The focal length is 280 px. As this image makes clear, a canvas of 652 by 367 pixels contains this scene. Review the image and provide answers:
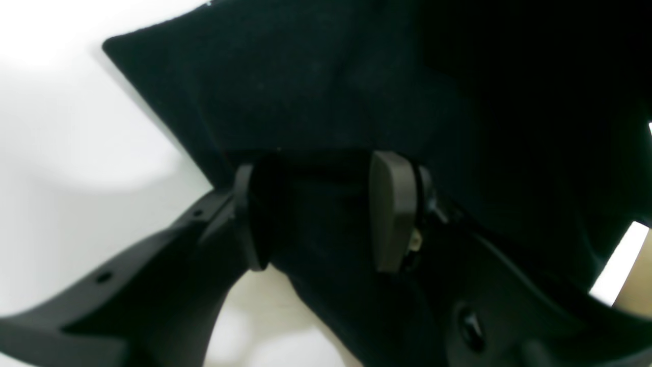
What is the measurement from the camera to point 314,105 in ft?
0.361

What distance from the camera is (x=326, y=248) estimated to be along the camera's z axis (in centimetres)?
11.5

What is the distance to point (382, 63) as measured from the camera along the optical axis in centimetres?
11.5

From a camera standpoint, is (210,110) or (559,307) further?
(210,110)

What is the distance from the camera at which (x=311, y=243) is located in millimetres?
114

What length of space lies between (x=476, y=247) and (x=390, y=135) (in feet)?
0.206

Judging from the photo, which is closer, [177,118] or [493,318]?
[493,318]

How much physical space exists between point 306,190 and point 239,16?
70 millimetres

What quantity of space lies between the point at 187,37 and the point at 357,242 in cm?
10.1

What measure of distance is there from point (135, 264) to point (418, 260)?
0.252 ft

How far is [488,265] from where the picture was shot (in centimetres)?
6.5

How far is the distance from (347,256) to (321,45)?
3.37 inches

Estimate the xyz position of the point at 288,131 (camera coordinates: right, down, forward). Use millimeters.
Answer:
(-17, -22, 110)

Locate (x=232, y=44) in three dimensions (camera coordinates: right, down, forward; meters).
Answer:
(-0.037, -0.053, 0.103)

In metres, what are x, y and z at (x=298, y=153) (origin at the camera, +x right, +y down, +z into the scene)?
(-0.013, -0.013, 0.111)

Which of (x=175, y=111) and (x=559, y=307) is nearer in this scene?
(x=559, y=307)

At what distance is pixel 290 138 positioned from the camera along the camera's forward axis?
110mm

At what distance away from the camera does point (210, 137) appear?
4.16 inches

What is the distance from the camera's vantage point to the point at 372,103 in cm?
11.5

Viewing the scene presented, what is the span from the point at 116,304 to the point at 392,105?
0.109 m

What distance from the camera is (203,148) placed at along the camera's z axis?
0.106 metres
